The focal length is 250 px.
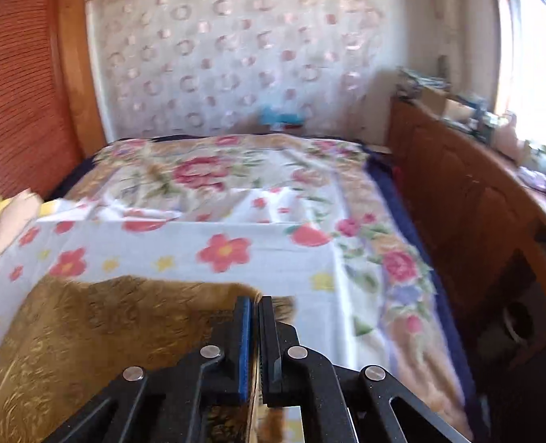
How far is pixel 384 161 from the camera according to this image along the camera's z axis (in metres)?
1.078

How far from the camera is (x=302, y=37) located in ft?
4.649

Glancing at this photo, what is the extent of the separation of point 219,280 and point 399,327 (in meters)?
0.424

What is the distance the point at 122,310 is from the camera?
0.151m

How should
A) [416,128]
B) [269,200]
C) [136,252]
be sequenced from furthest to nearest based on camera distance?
[416,128] > [269,200] > [136,252]

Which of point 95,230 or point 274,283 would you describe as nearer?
point 274,283

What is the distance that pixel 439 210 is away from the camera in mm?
1138

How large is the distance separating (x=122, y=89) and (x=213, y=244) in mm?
2119

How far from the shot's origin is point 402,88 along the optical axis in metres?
1.499

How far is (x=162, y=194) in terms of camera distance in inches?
32.83

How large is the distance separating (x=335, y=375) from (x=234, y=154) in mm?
1105

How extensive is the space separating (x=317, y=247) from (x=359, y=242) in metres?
0.444

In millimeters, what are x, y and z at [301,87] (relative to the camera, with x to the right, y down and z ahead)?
(228, -1003, 1664)

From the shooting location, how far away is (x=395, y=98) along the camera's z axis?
1.581 meters

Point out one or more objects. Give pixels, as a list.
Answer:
- gold cloth (95, 349)

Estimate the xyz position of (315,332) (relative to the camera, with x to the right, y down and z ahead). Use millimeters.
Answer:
(36, 89, 186)

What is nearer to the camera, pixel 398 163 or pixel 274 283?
pixel 274 283

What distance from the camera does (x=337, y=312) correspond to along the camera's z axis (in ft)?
0.658
